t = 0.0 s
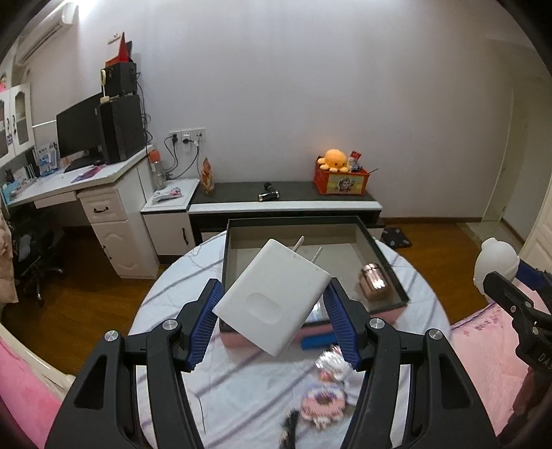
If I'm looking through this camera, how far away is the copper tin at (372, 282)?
around 31 cm
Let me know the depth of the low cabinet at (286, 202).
around 121 cm
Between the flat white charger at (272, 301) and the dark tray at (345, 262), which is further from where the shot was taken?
the dark tray
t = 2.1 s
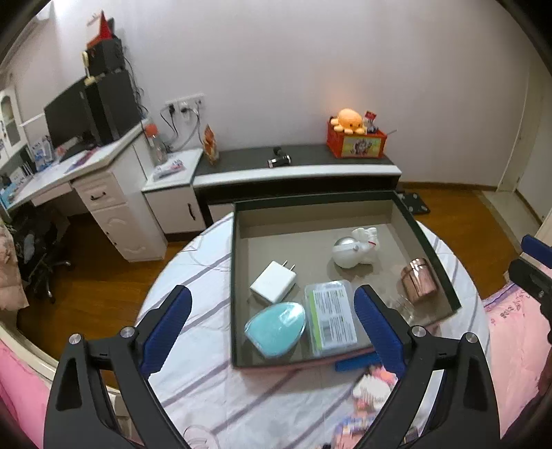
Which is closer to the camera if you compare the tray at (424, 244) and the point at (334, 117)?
the tray at (424, 244)
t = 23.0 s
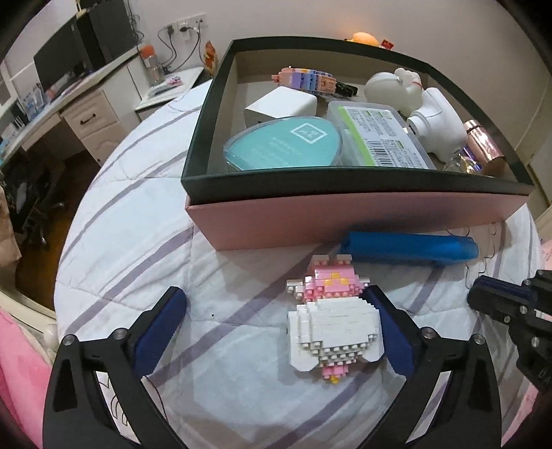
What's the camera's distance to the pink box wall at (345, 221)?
around 9 cm
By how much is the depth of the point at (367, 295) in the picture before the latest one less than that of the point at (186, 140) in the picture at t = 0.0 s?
112 cm
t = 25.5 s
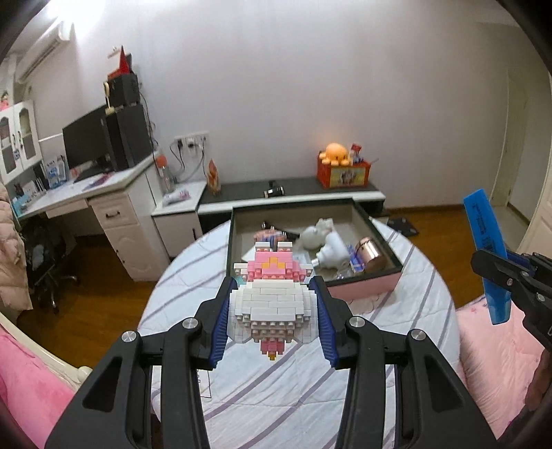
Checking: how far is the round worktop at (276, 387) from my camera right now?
around 21 cm
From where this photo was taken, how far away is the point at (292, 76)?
around 109 cm
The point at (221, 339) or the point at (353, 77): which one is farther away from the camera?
the point at (353, 77)
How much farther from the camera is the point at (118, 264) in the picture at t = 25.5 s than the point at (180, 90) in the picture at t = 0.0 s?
36 cm
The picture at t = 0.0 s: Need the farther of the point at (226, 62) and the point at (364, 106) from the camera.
the point at (364, 106)
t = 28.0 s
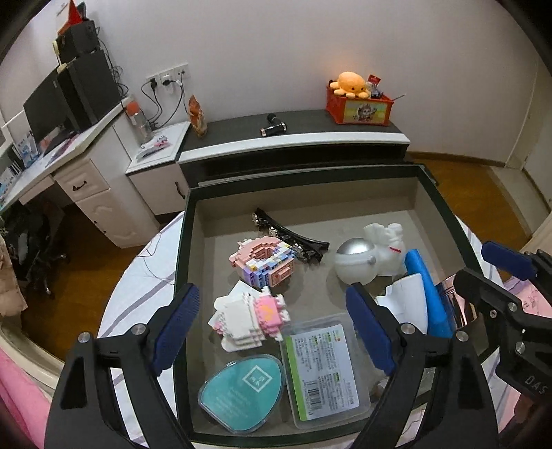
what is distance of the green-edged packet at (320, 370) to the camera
around 12 cm
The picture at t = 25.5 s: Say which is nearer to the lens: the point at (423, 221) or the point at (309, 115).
the point at (309, 115)
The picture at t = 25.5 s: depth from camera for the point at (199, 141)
around 128 cm
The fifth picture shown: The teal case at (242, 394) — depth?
around 12 cm
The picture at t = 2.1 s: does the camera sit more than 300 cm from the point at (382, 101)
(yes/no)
no
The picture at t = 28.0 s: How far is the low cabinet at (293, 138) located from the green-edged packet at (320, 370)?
around 92 cm
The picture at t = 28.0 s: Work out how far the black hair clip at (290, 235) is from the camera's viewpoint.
around 22 cm
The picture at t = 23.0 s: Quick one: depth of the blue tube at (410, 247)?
around 9 cm
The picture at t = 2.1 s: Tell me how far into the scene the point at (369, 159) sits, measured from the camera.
around 113 cm
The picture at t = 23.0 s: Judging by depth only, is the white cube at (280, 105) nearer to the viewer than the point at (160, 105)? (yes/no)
yes
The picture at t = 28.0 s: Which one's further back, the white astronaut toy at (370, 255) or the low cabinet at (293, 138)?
the low cabinet
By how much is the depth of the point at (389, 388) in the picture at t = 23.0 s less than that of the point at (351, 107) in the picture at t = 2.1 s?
104 cm
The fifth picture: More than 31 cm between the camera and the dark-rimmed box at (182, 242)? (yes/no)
no
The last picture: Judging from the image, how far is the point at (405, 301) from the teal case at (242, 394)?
around 14 cm
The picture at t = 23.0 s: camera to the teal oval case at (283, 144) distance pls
around 10 cm
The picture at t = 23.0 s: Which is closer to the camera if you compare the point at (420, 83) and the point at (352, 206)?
the point at (352, 206)
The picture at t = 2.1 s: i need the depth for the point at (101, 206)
around 82 cm
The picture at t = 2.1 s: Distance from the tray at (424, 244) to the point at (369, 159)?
around 104 cm
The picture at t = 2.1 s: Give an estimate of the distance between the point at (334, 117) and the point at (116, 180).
around 125 cm
